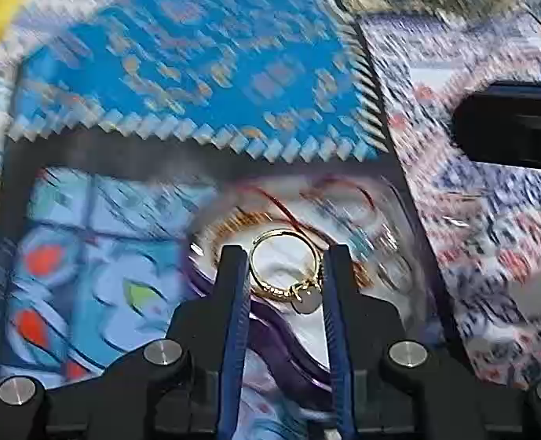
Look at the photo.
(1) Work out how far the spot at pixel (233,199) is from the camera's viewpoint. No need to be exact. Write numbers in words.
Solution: Eight inches
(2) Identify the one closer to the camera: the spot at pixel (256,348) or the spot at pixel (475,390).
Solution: The spot at pixel (475,390)
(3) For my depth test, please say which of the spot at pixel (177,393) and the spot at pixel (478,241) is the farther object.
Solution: The spot at pixel (478,241)
